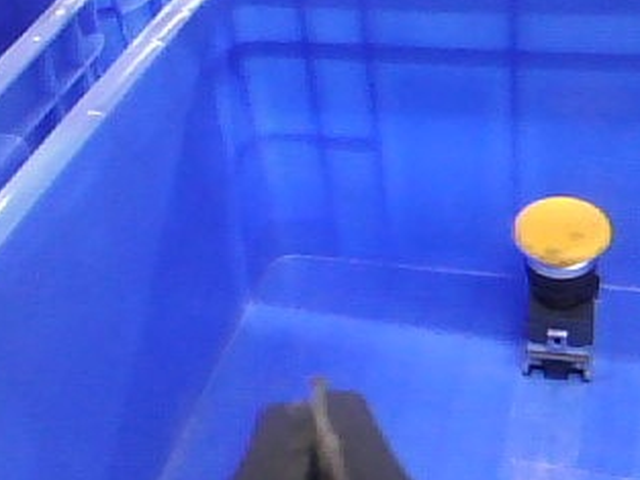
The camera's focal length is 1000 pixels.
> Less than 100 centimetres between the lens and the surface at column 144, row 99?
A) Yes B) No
A
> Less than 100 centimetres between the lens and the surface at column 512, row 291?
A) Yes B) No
A
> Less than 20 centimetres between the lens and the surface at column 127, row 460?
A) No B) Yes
A
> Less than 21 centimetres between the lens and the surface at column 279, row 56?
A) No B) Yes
A
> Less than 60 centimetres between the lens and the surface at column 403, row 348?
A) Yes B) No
A
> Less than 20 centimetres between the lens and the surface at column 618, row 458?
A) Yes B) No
B
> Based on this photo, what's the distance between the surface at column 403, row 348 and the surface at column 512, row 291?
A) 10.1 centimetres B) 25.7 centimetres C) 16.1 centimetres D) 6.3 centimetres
D
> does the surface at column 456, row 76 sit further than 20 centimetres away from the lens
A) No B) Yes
B
